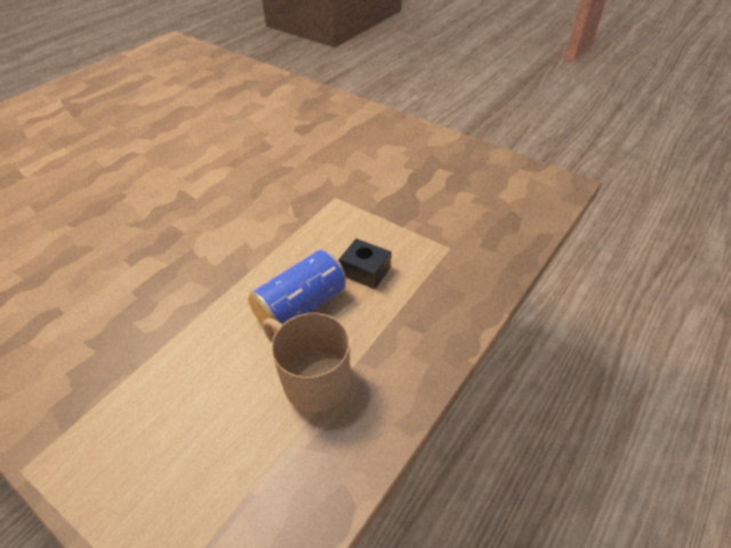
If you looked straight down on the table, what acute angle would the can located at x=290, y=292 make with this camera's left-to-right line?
43 degrees.
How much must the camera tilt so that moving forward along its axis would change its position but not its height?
47 degrees.
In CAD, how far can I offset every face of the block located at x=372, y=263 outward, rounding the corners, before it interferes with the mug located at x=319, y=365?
12 cm.
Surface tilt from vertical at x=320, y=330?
1 degree.
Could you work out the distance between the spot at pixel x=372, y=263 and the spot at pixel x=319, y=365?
17 cm.
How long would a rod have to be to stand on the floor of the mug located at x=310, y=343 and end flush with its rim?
7 cm.
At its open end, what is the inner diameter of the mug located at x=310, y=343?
9 cm.
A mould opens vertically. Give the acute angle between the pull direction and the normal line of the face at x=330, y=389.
88 degrees.
